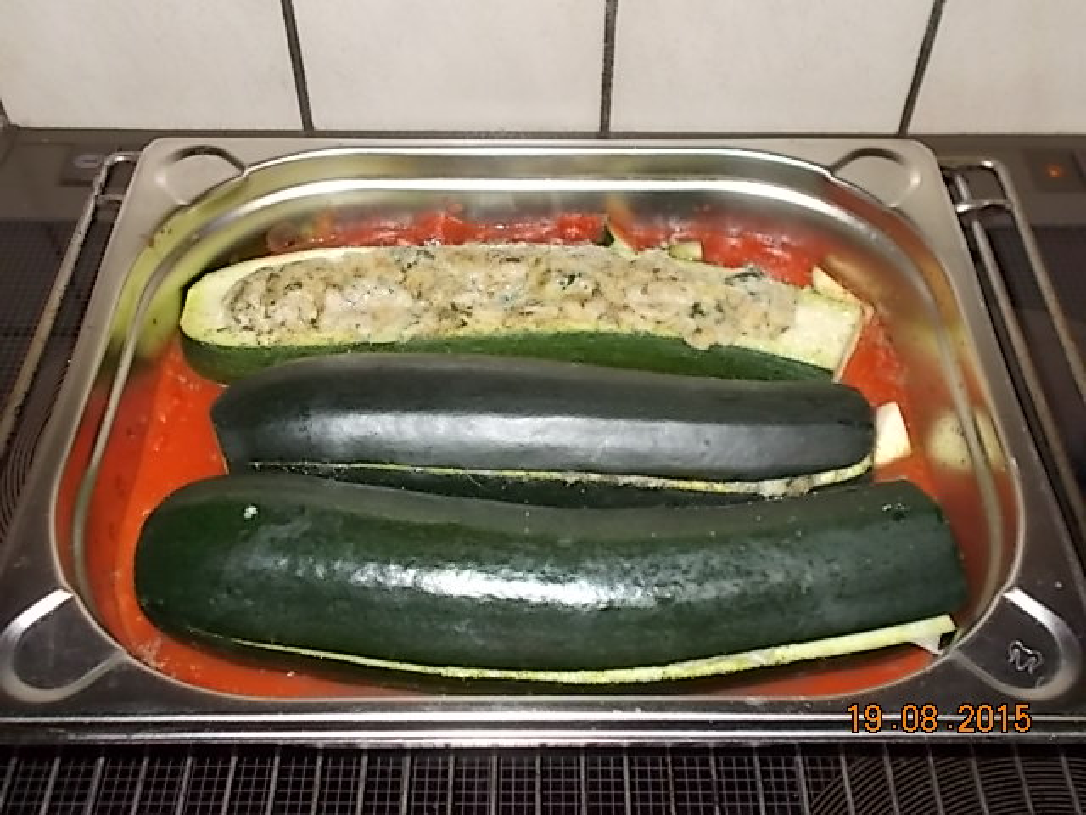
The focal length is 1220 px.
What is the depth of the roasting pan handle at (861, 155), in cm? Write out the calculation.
Endpoints: (845, 153), (914, 193)
True size ≈ 3.2 cm
Size in the image = √((914 - 845)² + (193 - 153)²) = 80 px
Depth = focal length · true size / size in the image = 1220 · 3.2 / 80 = 48.8 cm
